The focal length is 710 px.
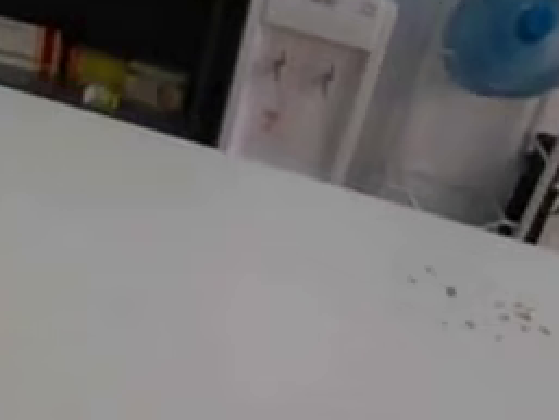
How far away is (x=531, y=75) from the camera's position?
146.1 cm

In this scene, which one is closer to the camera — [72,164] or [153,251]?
[153,251]

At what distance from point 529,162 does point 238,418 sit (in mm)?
1709

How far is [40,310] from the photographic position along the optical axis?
0.371m

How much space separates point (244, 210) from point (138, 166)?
9.8 cm

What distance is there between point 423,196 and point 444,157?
12.0 centimetres

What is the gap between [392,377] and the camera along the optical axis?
0.404 m

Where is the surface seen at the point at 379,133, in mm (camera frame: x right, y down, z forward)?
(250, -189, 1852)

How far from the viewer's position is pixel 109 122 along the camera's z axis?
66.6 cm

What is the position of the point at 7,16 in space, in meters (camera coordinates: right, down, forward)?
(-0.736, -0.520, 1.928)

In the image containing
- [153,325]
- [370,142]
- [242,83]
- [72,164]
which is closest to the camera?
[153,325]

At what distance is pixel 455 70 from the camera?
62.68 inches

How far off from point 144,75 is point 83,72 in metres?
0.165

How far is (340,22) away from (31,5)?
89.7 centimetres

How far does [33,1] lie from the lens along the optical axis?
1903 millimetres

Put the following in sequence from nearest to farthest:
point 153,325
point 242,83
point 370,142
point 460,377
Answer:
point 153,325, point 460,377, point 242,83, point 370,142

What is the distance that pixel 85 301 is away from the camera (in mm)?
390

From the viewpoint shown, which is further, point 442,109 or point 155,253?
point 442,109

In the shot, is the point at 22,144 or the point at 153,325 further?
the point at 22,144

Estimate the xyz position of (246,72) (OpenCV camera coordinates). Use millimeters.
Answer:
(-74, -292, 1569)

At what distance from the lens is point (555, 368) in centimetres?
46.4

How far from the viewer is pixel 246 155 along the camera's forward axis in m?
1.665

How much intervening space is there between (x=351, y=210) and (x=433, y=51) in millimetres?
1100
